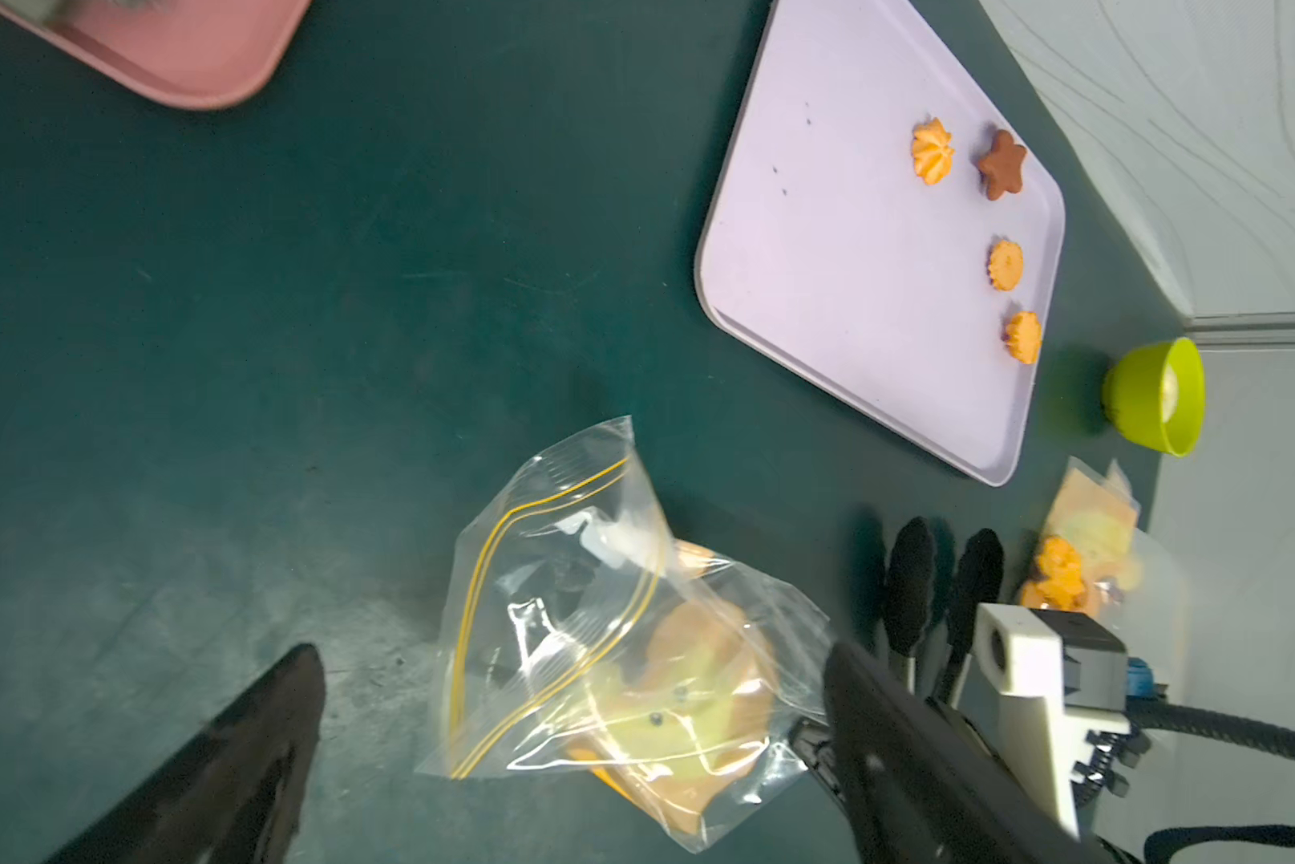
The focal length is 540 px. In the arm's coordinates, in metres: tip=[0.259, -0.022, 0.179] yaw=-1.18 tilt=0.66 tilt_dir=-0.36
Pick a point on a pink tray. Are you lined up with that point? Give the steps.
Pink tray: pixel (192, 50)
Spot straight below the gripper: (399, 497)
Offset right in the picture ≈ -0.073 m
Offset up in the picture ≈ 0.164 m
Picture right, in the arm's axes = (cos(yaw), sin(yaw)) = (cos(-1.18), sin(-1.18)) = (0.381, -0.925)
Picture up, in the arm's axes = (-sin(yaw), cos(yaw)) = (0.925, 0.381)
Move = offset right × picture right + offset up × picture up = -0.073 × (0.381, -0.925) + 0.164 × (0.925, 0.381) = (0.124, 0.130) m
Target = tip + move = (0.259, -0.022) + (0.124, 0.130) = (0.383, 0.108) m
Length of the move = √(0.124² + 0.130²) = 0.180 m
Lined up (within 0.02 m)? 0.180 ≥ 0.02, so no
